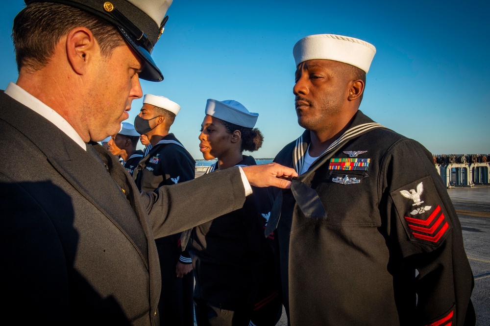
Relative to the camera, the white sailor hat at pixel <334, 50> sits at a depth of 102.4 centimeters.
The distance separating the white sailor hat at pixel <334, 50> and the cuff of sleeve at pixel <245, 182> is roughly 48.4 centimeters.
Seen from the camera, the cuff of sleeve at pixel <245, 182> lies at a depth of 102.0 centimeters.
